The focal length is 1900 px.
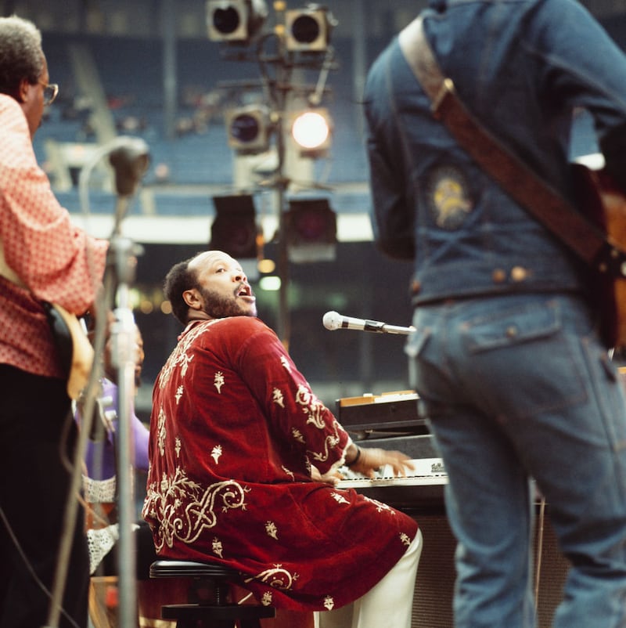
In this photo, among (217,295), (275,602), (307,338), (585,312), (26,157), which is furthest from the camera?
(307,338)

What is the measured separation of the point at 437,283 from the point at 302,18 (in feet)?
35.7

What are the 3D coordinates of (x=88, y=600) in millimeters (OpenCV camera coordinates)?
(-512, 653, 4316)

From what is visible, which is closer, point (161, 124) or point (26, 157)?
point (26, 157)

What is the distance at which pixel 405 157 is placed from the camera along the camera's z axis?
367cm

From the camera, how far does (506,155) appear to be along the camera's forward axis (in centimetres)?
338

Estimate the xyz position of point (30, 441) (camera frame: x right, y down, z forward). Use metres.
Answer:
(-0.63, 0.28, 4.22)

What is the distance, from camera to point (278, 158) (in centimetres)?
1462

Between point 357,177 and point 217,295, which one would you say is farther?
point 357,177

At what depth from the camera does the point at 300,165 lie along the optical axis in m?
26.0

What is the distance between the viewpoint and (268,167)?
24125 mm

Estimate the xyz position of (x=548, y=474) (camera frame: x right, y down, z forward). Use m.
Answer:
(0.41, 0.28, 3.30)

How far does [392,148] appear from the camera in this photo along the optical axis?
377 cm

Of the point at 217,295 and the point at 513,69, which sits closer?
the point at 513,69

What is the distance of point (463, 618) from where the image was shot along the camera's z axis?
11.5 ft

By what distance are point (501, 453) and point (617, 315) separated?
379 mm

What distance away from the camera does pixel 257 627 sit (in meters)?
5.97

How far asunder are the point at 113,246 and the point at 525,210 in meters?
0.80

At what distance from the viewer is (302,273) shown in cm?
2802

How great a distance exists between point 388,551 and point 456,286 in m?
2.66

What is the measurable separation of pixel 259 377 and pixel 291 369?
12cm

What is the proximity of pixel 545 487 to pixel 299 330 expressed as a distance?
80.2 feet

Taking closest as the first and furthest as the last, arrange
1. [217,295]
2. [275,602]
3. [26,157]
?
[26,157]
[275,602]
[217,295]
